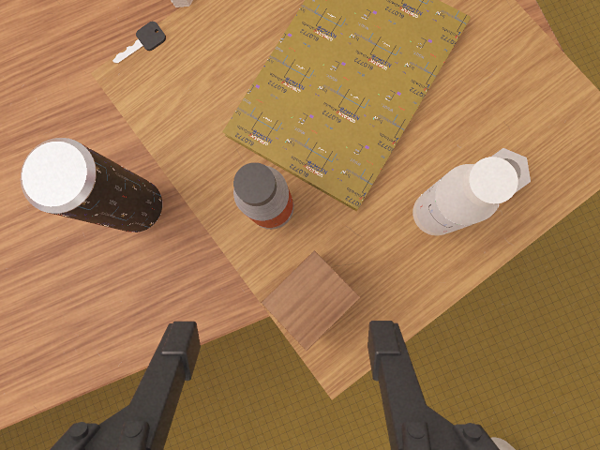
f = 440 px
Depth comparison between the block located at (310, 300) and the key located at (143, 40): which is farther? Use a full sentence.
Between the key located at (143, 40) and the block located at (310, 300), the one that lies farther from the camera is the key.

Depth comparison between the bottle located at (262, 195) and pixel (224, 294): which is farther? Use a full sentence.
Between pixel (224, 294) and the bottle located at (262, 195), the one that lies farther from the camera is pixel (224, 294).

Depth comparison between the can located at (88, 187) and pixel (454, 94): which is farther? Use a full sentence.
Between pixel (454, 94) and the can located at (88, 187), the one that lies farther from the camera is pixel (454, 94).

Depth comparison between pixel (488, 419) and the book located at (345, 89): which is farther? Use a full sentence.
Between the book located at (345, 89) and pixel (488, 419), the one that lies farther from the camera is pixel (488, 419).

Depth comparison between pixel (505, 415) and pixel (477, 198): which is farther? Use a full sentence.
Between pixel (477, 198) and pixel (505, 415), the one that lies farther from the camera is pixel (505, 415).

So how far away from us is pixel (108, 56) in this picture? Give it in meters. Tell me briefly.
Along the camera's viewing axis, pixel (108, 56) is 0.447 metres out.

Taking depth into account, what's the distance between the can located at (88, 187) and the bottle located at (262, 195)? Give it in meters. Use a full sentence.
The distance from the can located at (88, 187) to the bottle located at (262, 195) is 0.118 metres.

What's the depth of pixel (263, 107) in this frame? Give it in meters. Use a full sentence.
From where the picture was taken, pixel (263, 107) is about 0.419 metres away.

